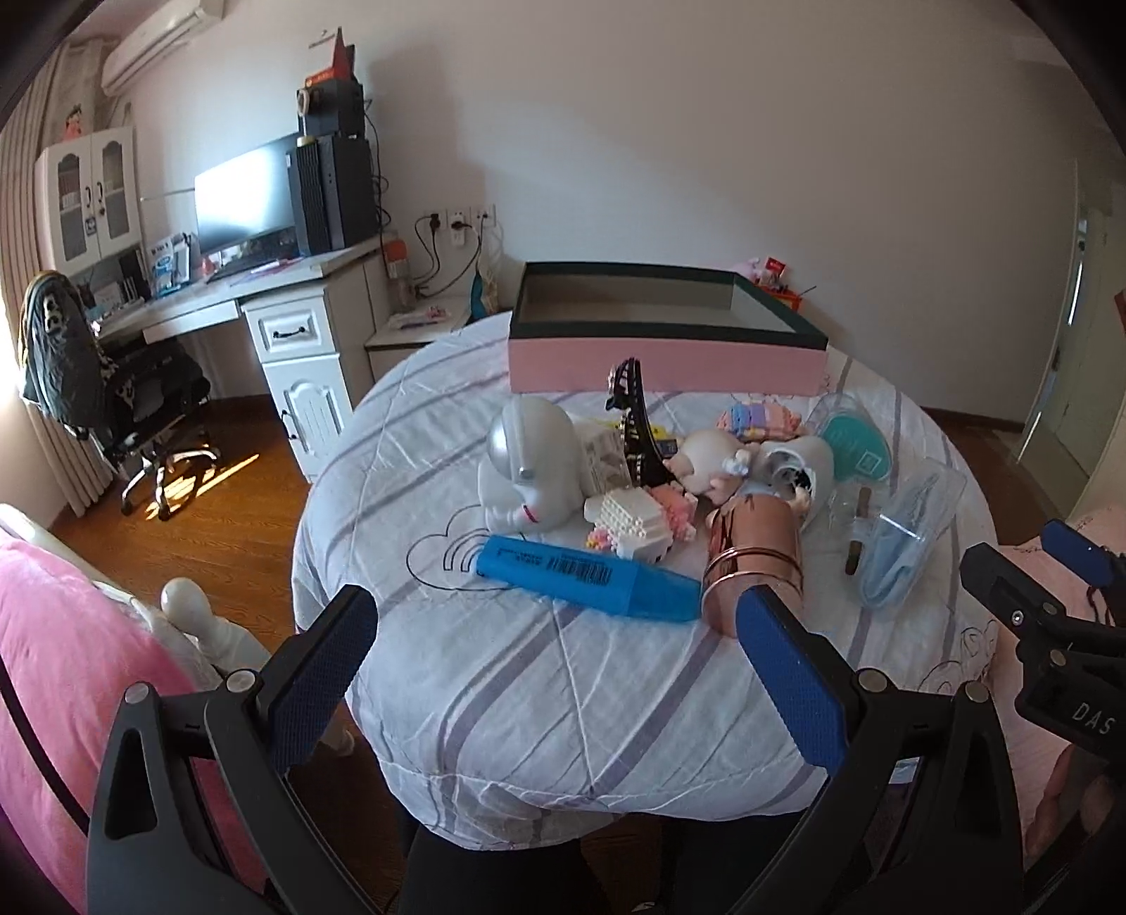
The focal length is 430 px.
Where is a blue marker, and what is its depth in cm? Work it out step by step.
Location: (591, 578)
Opposite edges: (582, 607), (596, 552)
Apparent span = √((596 - 582)² + (607 - 552)²) = 57 px
True span ≈ 2.6 cm
Depth = focal length × true span / apparent span = 430 × 2.6 / 57 = 19.6 cm
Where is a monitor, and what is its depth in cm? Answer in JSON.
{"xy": [243, 187], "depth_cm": 103.9}
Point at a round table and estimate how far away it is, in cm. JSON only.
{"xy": [563, 704], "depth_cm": 15.1}
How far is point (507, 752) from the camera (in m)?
0.142
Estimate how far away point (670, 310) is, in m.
0.517
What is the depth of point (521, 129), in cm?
113.3
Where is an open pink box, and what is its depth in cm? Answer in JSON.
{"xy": [666, 351], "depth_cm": 33.0}
